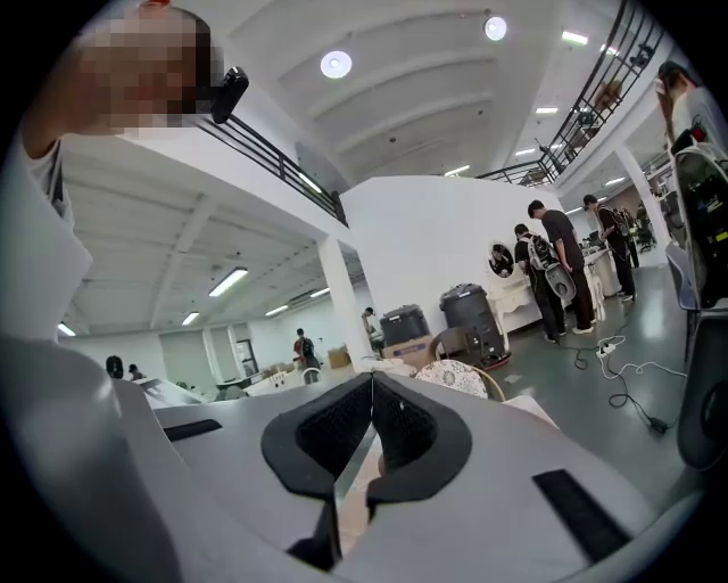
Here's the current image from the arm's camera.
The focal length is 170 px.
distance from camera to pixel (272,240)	2.22 m.
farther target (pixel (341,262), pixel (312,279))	Pixel (312,279).
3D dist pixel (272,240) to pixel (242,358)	4.80 m.
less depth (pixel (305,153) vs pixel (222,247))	Pixel (222,247).
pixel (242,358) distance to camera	4.75 m.
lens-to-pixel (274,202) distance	1.38 m.
